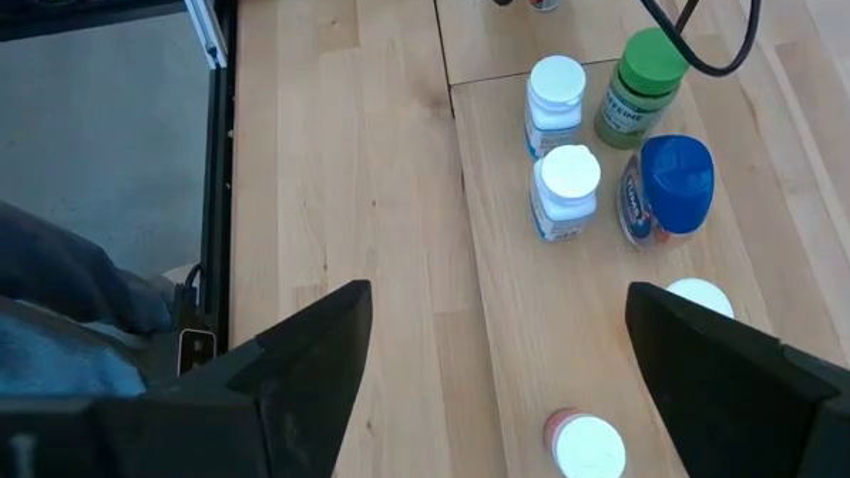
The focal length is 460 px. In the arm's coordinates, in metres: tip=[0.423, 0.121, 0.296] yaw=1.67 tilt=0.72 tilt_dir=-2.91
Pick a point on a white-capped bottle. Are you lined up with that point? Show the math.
White-capped bottle: pixel (555, 84)
Going straight down, the gripper lands at: (507, 367)
Error right in the image ≈ 0.043 m
Error up in the image ≈ 0.189 m
Image right, in the arm's axes = (cos(yaw), sin(yaw)) = (cos(1.67), sin(1.67)) = (-0.099, 0.995)
Image up, in the arm's axes = (-sin(yaw), cos(yaw)) = (-0.995, -0.099)
Move = error right × image right + error up × image up = 0.043 × (-0.099, 0.995) + 0.189 × (-0.995, -0.099) = (-0.192, 0.024) m
Target = tip + move = (0.423, 0.121) + (-0.192, 0.024) = (0.231, 0.145) m
Distance to move = √((-0.192)² + 0.024²) = 0.193 m
Lined up (within 0.02 m)? 0.193 ≥ 0.02, so no
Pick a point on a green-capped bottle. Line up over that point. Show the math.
Green-capped bottle: pixel (649, 70)
Going straight down, the gripper lands at: (507, 367)
Error right in the image ≈ 0.105 m
Error up in the image ≈ 0.188 m
Image right, in the arm's axes = (cos(yaw), sin(yaw)) = (cos(1.67), sin(1.67)) = (-0.099, 0.995)
Image up, in the arm's axes = (-sin(yaw), cos(yaw)) = (-0.995, -0.099)
Move = error right × image right + error up × image up = 0.105 × (-0.099, 0.995) + 0.188 × (-0.995, -0.099) = (-0.197, 0.086) m
Target = tip + move = (0.423, 0.121) + (-0.197, 0.086) = (0.226, 0.207) m
Distance to move = √((-0.197)² + 0.086²) = 0.215 m
Lined up before moving (within 0.02 m)? 0.215 ≥ 0.02, so no
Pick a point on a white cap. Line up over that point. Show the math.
White cap: pixel (704, 289)
Going straight down, the gripper lands at: (507, 367)
Error right in the image ≈ 0.128 m
Error up in the image ≈ 0.043 m
Image right, in the arm's axes = (cos(yaw), sin(yaw)) = (cos(1.67), sin(1.67)) = (-0.099, 0.995)
Image up, in the arm's axes = (-sin(yaw), cos(yaw)) = (-0.995, -0.099)
Move = error right × image right + error up × image up = 0.128 × (-0.099, 0.995) + 0.043 × (-0.995, -0.099) = (-0.055, 0.123) m
Target = tip + move = (0.423, 0.121) + (-0.055, 0.123) = (0.368, 0.244) m
Distance to move = √((-0.055)² + 0.123²) = 0.135 m
Lined up before moving (within 0.02 m)? 0.135 ≥ 0.02, so no
